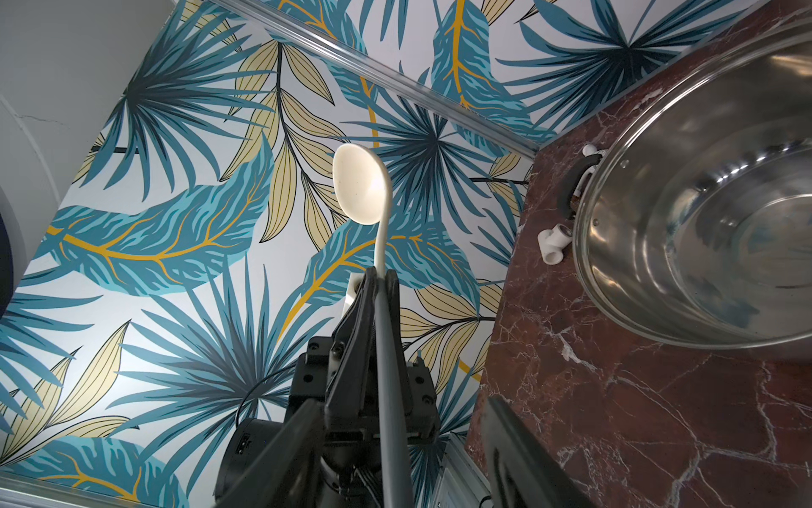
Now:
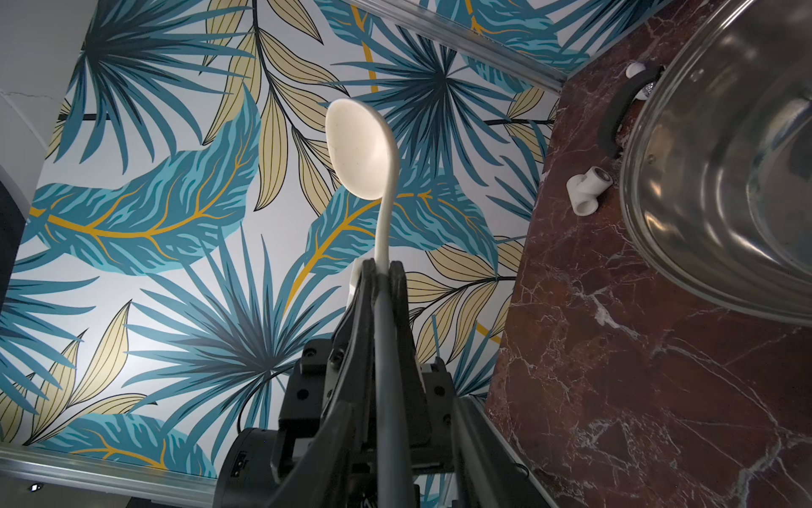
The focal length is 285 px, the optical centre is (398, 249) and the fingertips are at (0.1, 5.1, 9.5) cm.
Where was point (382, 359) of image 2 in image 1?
[381, 340]
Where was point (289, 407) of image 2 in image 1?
[297, 388]
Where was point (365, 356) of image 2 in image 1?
[366, 339]
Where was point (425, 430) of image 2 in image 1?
[409, 404]
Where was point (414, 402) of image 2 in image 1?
[403, 381]
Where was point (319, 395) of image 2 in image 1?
[322, 378]
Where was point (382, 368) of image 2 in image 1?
[382, 346]
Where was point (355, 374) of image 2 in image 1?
[357, 353]
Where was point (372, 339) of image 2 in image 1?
[373, 325]
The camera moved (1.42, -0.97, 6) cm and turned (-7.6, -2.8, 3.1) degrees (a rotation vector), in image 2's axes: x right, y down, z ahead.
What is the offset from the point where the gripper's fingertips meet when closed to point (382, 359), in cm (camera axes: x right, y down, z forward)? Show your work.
In image 1: (381, 340)
Lens distortion: small
Corrected for the turn = (381, 340) rotated by (7.6, 2.8, -3.1) degrees = (399, 300)
Disparity in y = 300 − 359 = -59 px
Pixels from centre = 300 − 249 = 51 px
Depth = (focal length × move down − pixels from centre × move ahead) ÷ disparity = (285 × (-0.97) − 51 × 6) ÷ (-59) = (-276.45 − 306) ÷ (-59) = -582.45 ÷ (-59) = 9.9 cm
Right of the camera ≈ -0.6 cm
Down from the camera ≈ 3.5 cm
From the fingertips = (right, down, depth) − fingertips = (-0.6, 3.5, 9.9) − (0.1, 5.1, 9.5) = (-0.7, -1.6, 0.4) cm
If I closed now, would that point be between the fingertips? maybe
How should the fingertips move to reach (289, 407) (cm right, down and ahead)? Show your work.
In image 1: (297, 388)
Lens distortion: small
Corrected for the turn = (297, 388) rotated by (7.6, 2.8, -3.1) degrees = (323, 347)
Disparity in y = 347 − 407 = -60 px
Pixels from centre = 347 − 249 = 98 px
Depth = (focal length × move down − pixels from centre × move ahead) ÷ disparity = (285 × (-0.97) − 98 × 6) ÷ (-60) = (-276.45 − 588) ÷ (-60) = -864.45 ÷ (-60) = 14.4 cm
Right of the camera ≈ -5.6 cm
Down from the camera ≈ 7.4 cm
From the fingertips = (right, down, depth) − fingertips = (-5.6, 7.4, 14.4) − (0.1, 5.1, 9.5) = (-5.7, 2.3, 4.9) cm
If I closed now, would that point be between the fingertips? no
